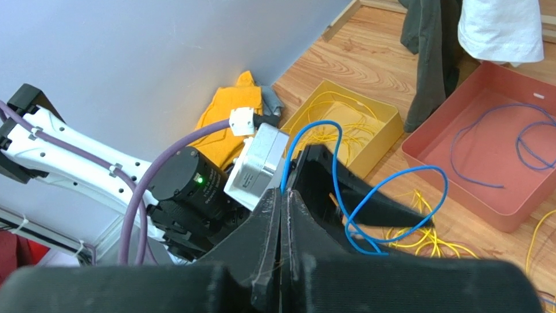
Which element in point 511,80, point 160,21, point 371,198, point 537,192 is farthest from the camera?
point 160,21

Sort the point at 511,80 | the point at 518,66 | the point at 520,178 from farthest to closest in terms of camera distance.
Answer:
the point at 518,66, the point at 511,80, the point at 520,178

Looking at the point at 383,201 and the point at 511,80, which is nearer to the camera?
the point at 383,201

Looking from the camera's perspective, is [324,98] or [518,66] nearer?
[518,66]

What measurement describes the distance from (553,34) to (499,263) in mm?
734

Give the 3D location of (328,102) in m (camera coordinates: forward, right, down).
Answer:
(0.753, 0.104, -0.109)

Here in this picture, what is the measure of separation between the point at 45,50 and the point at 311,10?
0.60 meters

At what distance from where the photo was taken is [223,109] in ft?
2.72

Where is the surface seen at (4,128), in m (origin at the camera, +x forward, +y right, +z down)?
(0.396, -0.295, -0.030)

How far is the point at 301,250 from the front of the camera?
82 millimetres

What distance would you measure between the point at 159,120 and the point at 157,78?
3.97 inches

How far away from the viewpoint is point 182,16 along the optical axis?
775 millimetres

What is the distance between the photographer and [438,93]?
1.801ft

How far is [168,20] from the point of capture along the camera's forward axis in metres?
0.76

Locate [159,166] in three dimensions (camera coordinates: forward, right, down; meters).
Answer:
(0.342, -0.110, 0.009)

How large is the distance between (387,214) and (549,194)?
30.5 centimetres

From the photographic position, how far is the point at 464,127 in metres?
0.59

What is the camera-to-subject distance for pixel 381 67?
76.0 centimetres

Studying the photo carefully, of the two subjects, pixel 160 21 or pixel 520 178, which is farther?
pixel 160 21

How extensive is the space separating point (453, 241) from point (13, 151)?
55.5 centimetres

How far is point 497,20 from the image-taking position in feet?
1.25

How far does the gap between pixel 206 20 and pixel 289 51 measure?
23.9 centimetres

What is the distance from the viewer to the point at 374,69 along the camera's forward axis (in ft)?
2.51
